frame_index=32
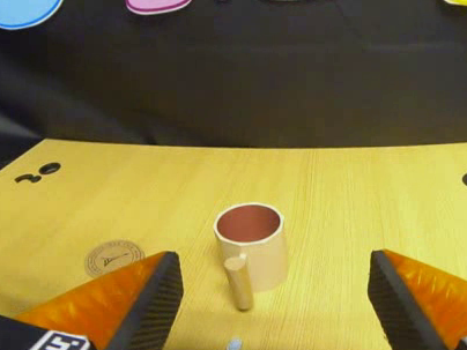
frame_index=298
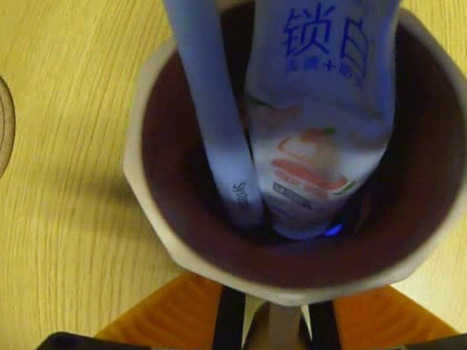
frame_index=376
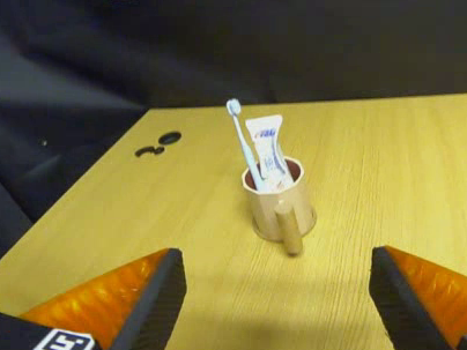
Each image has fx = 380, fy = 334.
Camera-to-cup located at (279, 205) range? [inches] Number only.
17.5
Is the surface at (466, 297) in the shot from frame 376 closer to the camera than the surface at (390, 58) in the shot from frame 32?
yes
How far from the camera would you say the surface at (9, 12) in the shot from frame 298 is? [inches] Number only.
7.8
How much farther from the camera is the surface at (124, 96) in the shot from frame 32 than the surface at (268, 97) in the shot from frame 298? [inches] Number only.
25.1
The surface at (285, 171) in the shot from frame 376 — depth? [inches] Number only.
17.6
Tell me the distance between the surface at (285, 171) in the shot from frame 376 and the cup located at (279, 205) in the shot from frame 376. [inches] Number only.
1.9
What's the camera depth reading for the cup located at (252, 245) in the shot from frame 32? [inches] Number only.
14.5
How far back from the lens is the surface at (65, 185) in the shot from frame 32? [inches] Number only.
28.1
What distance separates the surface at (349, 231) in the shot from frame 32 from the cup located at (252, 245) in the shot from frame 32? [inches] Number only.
6.9
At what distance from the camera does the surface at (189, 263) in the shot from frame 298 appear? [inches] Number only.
2.9
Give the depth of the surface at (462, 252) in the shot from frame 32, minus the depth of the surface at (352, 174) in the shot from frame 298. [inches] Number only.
11.9
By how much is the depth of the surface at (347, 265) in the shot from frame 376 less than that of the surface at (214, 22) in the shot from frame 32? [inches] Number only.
4.2
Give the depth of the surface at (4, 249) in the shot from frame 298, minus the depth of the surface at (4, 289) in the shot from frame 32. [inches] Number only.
-10.4
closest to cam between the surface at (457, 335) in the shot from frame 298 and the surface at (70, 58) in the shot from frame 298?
surface at (457, 335) in the shot from frame 298
